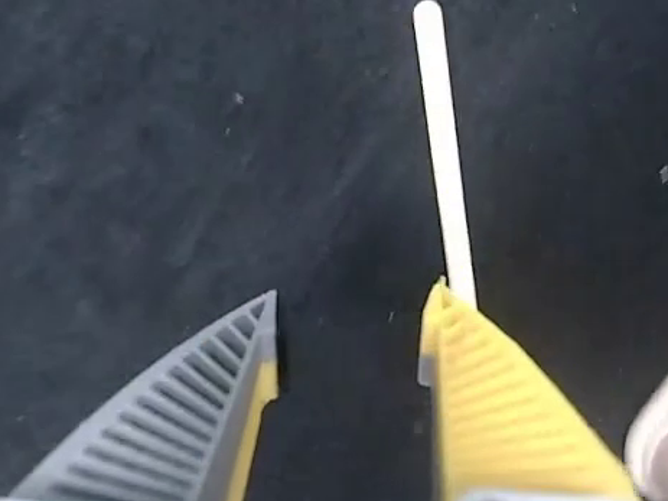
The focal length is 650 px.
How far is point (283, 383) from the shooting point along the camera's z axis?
0.168m

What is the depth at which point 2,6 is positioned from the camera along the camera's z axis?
0.436 feet

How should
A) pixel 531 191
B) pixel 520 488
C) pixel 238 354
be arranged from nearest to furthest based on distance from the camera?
pixel 520 488, pixel 238 354, pixel 531 191

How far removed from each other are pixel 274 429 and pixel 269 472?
0.013m

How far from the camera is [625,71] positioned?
0.146 m

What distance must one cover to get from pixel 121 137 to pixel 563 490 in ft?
0.363

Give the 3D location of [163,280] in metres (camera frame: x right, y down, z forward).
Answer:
(-0.041, 0.007, 0.156)

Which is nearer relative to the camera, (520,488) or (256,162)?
(520,488)

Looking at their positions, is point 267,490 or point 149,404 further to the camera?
point 267,490

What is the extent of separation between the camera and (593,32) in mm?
143

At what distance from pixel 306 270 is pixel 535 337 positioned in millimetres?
61

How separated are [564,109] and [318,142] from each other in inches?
2.22

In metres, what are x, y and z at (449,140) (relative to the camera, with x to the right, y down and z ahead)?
(0.026, -0.025, 0.148)

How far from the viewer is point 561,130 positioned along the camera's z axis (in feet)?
0.492

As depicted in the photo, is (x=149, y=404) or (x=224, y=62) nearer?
(x=149, y=404)

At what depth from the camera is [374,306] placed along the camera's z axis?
0.162 metres

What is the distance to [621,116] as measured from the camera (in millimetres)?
150

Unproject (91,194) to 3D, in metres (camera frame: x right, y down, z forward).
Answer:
(-0.055, -0.013, 0.148)

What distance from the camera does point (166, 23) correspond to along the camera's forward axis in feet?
0.446

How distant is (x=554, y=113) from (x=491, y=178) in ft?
0.066

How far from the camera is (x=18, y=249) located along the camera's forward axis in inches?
5.95

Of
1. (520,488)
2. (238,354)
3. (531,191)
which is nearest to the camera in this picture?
(520,488)

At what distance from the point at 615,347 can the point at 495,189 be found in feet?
0.176
